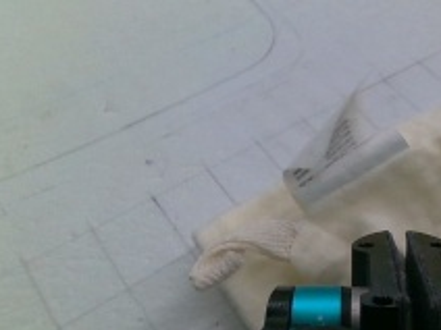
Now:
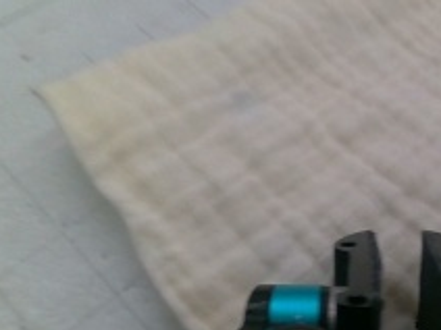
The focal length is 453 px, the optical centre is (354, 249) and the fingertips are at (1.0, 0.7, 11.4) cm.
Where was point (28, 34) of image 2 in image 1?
[152, 136]
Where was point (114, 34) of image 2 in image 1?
[232, 147]
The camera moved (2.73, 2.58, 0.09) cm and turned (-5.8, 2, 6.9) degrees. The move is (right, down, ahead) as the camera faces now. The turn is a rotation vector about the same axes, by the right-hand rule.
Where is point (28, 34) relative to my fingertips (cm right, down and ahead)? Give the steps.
In image 1: (152, 136)
Lens distortion: small
Corrected for the turn = (152, 136) rotated by (5.8, -2, -6.9) degrees = (111, 111)
Parallax in x = 111 - 28 = 83 px
Pixels from centre = 111 - 354 = -243 px
Depth = (focal length * move right - pixels from centre * move ahead) / parallax = (453 * 2.73 - (-243) * 0.09) / 83 = (1236.69 - (-21.87)) / 83 = 1258.56 / 83 = 15.2 cm
Right of the camera ~ -11.1 cm
Down from the camera ~ -7.3 cm
Offset = (right, down, depth) - fingertips = (-11.1, -7.3, 15.2) - (1.0, 0.7, 11.4) = (-12.1, -8.0, 3.8) cm
Is that point where the fingertips would close? no
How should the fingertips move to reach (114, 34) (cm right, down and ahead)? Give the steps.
In image 1: (232, 147)
Lens distortion: small
Corrected for the turn = (232, 147) rotated by (5.8, -2, -6.9) degrees = (197, 113)
Parallax in x = 197 - 114 = 83 px
Pixels from centre = 197 - 354 = -157 px
Depth = (focal length * move right - pixels from centre * move ahead) / parallax = (453 * 2.73 - (-157) * 0.09) / 83 = (1236.69 - (-14.13)) / 83 = 1250.82 / 83 = 15.1 cm
Right of the camera ~ -8.1 cm
Down from the camera ~ -7.3 cm
Offset = (right, down, depth) - fingertips = (-8.1, -7.3, 15.1) - (1.0, 0.7, 11.4) = (-9.1, -8.0, 3.7) cm
Is that point where the fingertips would close? no
